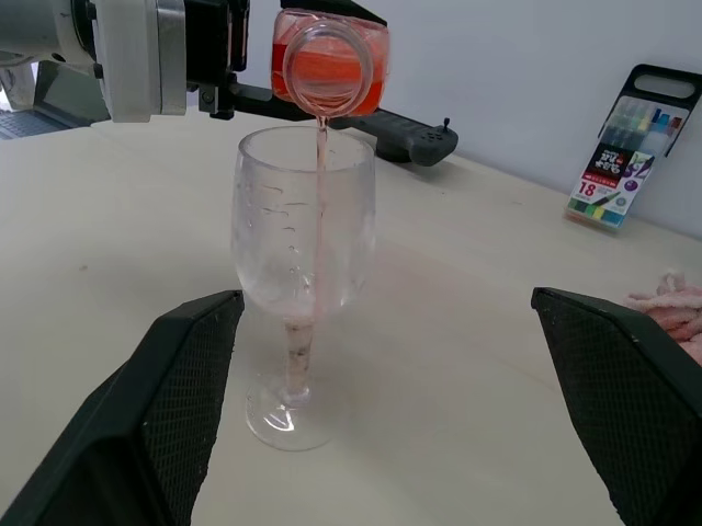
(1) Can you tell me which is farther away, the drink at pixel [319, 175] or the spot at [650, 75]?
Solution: the spot at [650, 75]
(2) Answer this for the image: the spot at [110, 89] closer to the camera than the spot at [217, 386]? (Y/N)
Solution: N
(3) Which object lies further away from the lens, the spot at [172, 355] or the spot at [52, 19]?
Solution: the spot at [52, 19]
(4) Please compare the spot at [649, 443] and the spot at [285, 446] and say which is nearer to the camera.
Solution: the spot at [649, 443]
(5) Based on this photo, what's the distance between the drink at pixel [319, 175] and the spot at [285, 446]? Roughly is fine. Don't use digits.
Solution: seventeen centimetres
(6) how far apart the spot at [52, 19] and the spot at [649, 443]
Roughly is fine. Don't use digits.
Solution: twenty-six centimetres
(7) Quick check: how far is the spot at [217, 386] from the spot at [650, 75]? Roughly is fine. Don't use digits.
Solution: sixty-six centimetres
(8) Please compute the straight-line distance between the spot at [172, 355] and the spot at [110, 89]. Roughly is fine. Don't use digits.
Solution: sixteen centimetres
